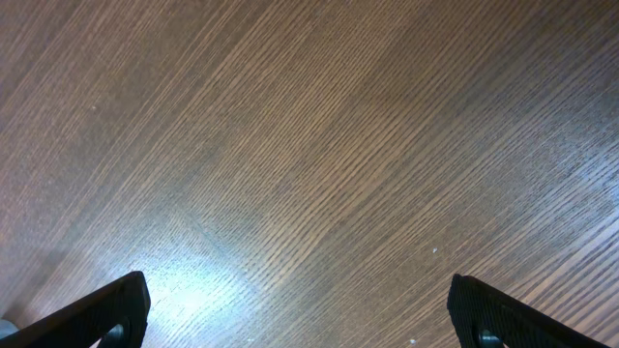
Prompt: How do the spot at pixel (594,314) and the spot at pixel (63,282) compare, which is closer to the camera? Answer in a sentence.
Response: It looks like the spot at pixel (594,314) is nearer.

Prompt: How far would I have to move to get from the spot at pixel (202,144) to the spot at pixel (477,189) in a straight line? Tell me briefly.
Response: Just about 20.0 centimetres.

Prompt: Is the gap between the camera and the spot at pixel (609,104) smaller than 32 centimetres?
Response: Yes

Prompt: What's the spatial distance between the spot at pixel (472,194) and the spot at pixel (581,15)? Tell me briefly.
Response: Looks like 12.8 centimetres.

Prompt: distance from the spot at pixel (594,314) to the spot at pixel (63,282)? Tell me briefly.
Response: 40.7 centimetres or so.

Prompt: Which sits closer to the camera, the spot at pixel (202,144) or the spot at pixel (477,189), in this frame? Tell me briefly.
Response: The spot at pixel (477,189), by the look of it.

Prompt: what depth is the spot at pixel (581,15) at
Tell me briefly.
Response: Approximately 19.3 centimetres.

